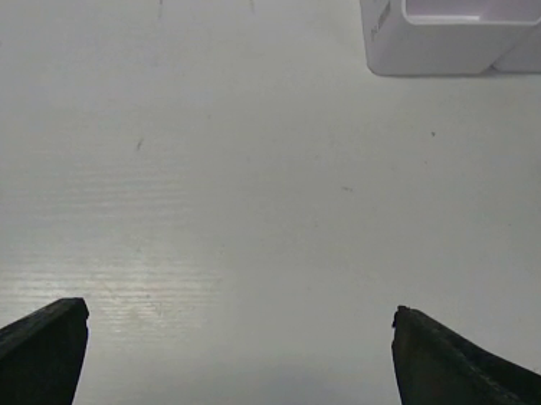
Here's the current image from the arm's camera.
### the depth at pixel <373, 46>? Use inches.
Around 15.7 inches.

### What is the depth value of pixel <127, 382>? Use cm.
Roughly 33.7 centimeters from the viewpoint.

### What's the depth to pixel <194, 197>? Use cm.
Roughly 37.2 centimeters.

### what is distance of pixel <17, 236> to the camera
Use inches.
The camera is 13.7 inches from pixel <17, 236>.

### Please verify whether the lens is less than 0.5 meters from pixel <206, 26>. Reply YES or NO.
YES

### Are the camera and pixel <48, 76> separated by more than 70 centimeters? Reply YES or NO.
NO

